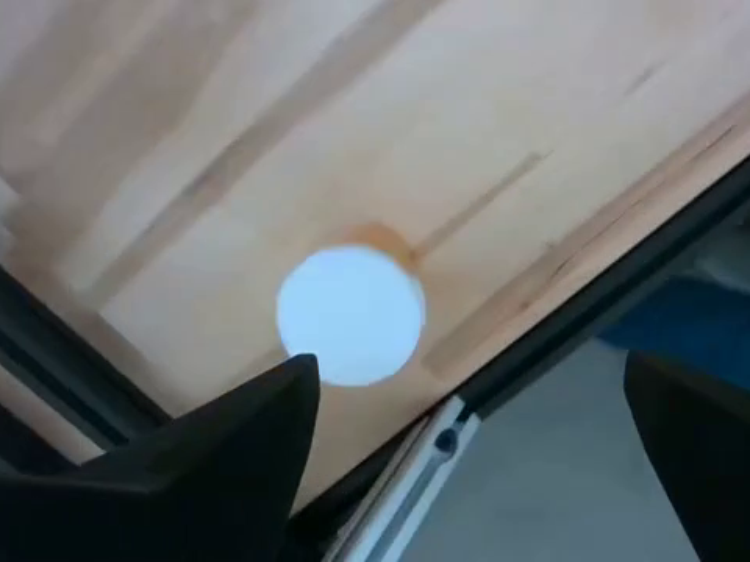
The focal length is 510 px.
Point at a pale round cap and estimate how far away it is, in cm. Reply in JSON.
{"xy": [350, 298], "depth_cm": 15.2}
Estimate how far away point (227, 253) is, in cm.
22.1
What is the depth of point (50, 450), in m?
0.232
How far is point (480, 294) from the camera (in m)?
0.226
